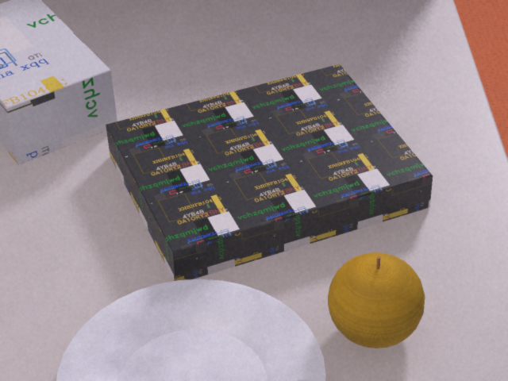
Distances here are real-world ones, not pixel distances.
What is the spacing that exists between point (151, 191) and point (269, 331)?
16.1cm

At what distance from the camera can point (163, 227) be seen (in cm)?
90.4

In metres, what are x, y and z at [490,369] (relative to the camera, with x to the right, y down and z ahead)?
(0.168, 0.127, 0.833)

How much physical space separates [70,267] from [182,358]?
0.449 ft

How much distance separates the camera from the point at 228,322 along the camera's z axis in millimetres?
864

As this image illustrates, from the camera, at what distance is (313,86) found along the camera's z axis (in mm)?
1041

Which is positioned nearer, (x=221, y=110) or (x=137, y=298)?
(x=137, y=298)

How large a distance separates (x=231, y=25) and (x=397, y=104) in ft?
0.682

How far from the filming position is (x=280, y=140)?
0.982 meters

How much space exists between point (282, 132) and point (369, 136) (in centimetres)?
7.3

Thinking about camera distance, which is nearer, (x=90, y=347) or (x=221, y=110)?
(x=90, y=347)

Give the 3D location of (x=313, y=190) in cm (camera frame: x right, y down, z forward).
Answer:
(4.8, 0.0, 93.2)

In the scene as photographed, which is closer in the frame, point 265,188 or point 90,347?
point 90,347

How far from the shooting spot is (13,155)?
102.5 cm

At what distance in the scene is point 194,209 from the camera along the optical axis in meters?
0.919

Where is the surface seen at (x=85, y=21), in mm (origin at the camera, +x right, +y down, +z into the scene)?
(-172, -172, 1198)

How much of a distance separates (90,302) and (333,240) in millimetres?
198

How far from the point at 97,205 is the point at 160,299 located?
138 mm

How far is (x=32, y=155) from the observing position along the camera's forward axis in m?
1.025

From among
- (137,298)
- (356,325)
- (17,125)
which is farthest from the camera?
(17,125)

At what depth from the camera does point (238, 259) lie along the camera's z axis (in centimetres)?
91.5

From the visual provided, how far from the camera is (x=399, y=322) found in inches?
32.08

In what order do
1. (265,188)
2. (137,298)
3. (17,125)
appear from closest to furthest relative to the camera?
(137,298) < (265,188) < (17,125)
